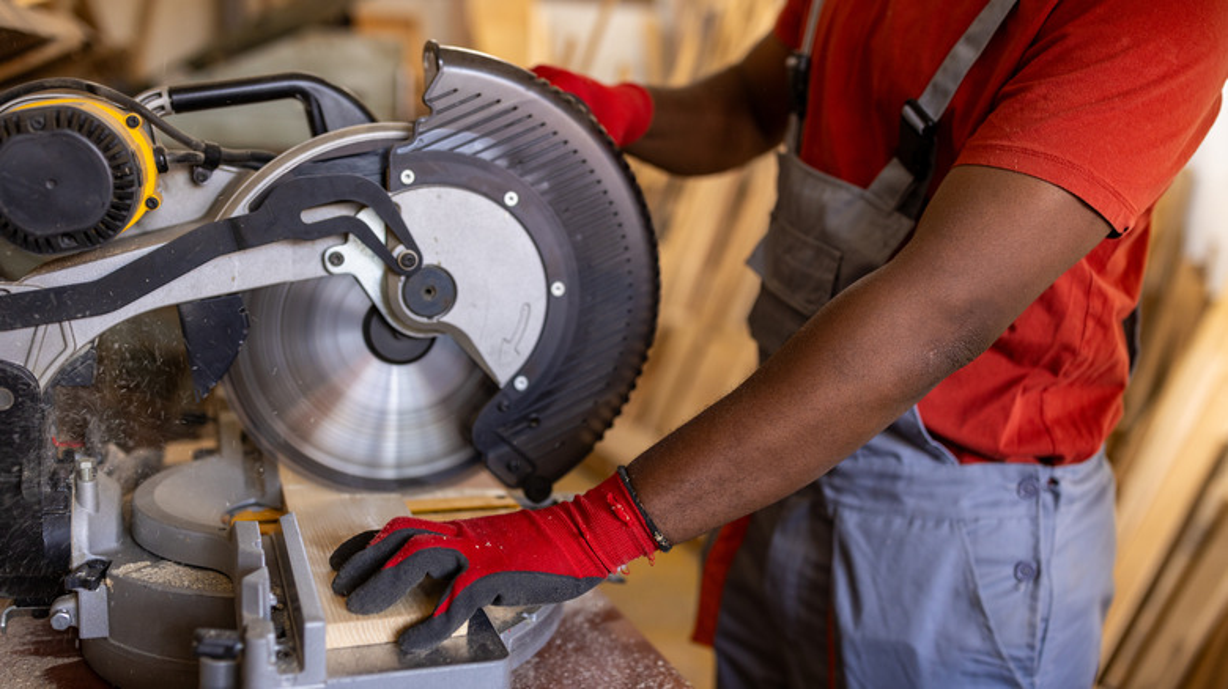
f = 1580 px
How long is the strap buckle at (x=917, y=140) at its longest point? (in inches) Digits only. 2.3
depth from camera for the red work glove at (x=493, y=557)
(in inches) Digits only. 40.1
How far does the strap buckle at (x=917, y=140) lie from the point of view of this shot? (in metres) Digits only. 1.155
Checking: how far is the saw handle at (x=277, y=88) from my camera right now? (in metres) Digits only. 1.148
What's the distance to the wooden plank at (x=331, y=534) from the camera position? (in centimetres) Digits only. 108.6
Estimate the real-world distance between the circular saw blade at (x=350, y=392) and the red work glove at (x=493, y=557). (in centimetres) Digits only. 20.0
